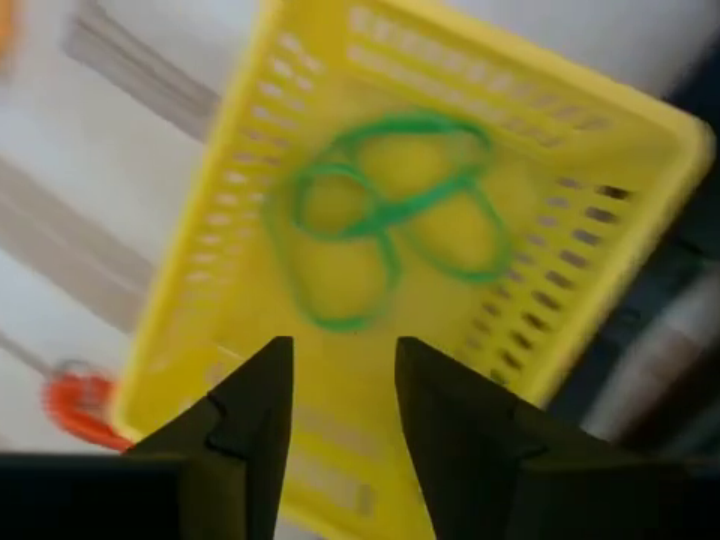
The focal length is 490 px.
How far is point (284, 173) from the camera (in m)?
0.187
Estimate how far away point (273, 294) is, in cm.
20.2
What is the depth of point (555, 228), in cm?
16.0
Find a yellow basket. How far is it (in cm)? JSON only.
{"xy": [603, 152], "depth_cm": 14.2}
